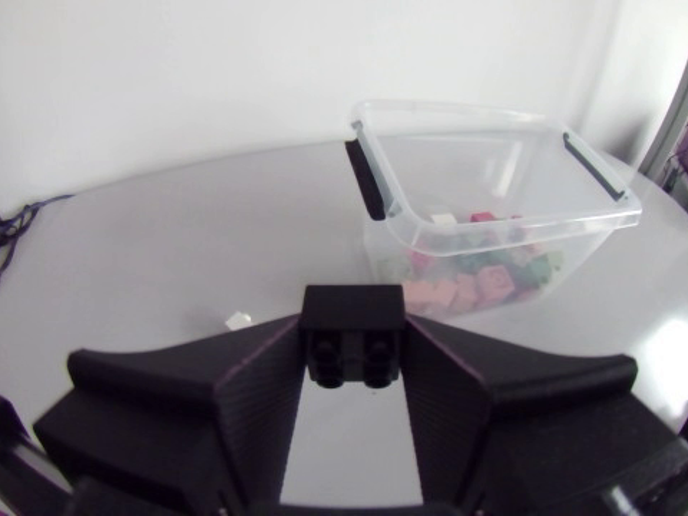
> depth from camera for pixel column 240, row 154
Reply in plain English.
The depth is 53.8 centimeters.
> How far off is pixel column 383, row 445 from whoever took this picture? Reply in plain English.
Depth: 26.2 centimeters.
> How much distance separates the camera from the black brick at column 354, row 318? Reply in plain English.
9.2 centimeters, roughly.
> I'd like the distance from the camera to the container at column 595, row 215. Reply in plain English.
About 21.0 centimeters.
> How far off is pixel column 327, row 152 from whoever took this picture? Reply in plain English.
55.0 centimeters, roughly.
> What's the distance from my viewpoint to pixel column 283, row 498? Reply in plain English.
Somewhere near 22.5 centimeters.
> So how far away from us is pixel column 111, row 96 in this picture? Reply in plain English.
Approximately 37.1 centimeters.
